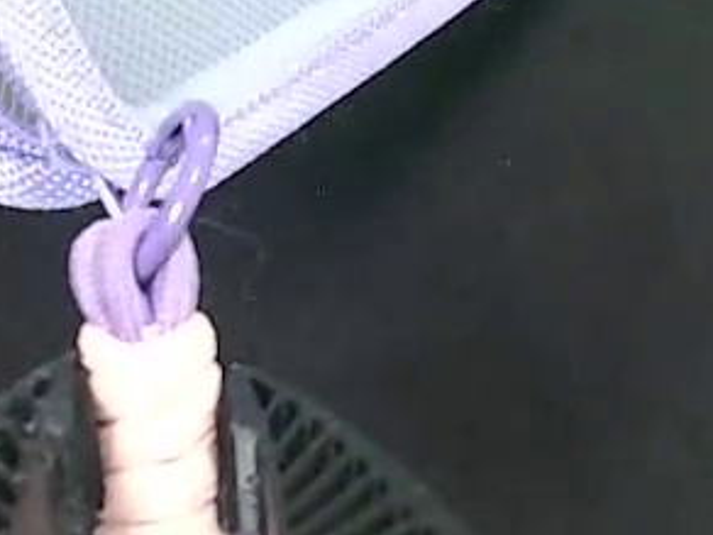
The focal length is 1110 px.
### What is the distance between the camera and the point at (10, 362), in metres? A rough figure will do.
0.26m.

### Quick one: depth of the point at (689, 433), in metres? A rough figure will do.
0.34m.

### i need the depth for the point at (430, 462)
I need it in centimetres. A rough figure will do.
31cm.

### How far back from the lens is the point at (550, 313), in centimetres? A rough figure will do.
32cm.

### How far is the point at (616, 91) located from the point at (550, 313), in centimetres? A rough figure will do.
6cm.

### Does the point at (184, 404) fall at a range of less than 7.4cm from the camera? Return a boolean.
False

